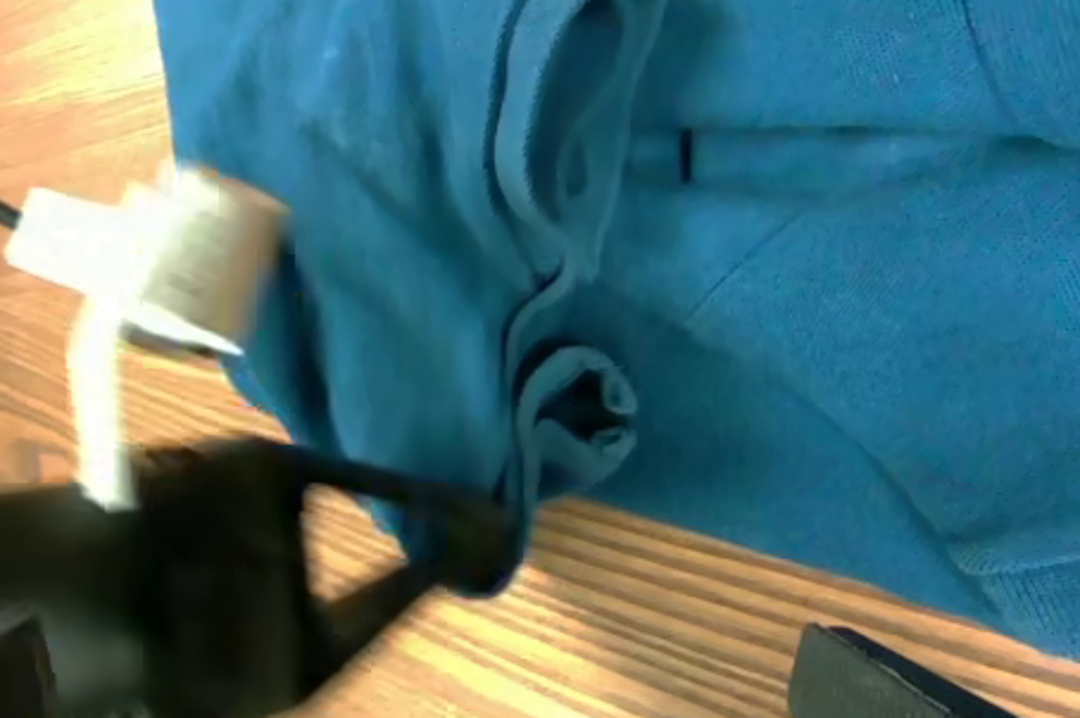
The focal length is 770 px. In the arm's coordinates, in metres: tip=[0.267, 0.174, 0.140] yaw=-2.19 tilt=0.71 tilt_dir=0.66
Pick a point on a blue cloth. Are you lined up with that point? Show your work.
Blue cloth: at (745, 267)
Where the gripper would land if lowered vertically: (780, 414)
Offset right in the picture ≈ -0.012 m
Offset up in the picture ≈ 0.037 m
Picture right, in the arm's axes = (cos(yaw), sin(yaw)) = (cos(-2.19), sin(-2.19)) = (-0.580, -0.814)
Picture up, in the arm's axes = (-sin(yaw), cos(yaw)) = (0.814, -0.580)
Move = offset right × picture right + offset up × picture up = -0.012 × (-0.580, -0.814) + 0.037 × (0.814, -0.580) = (0.037, -0.012) m
New position = tip + move = (0.267, 0.174) + (0.037, -0.012) = (0.304, 0.162) m
Distance to move = √(0.037² + (-0.012)²) = 0.039 m
Lined up (within 0.02 m)? 0.039 ≥ 0.02, so no
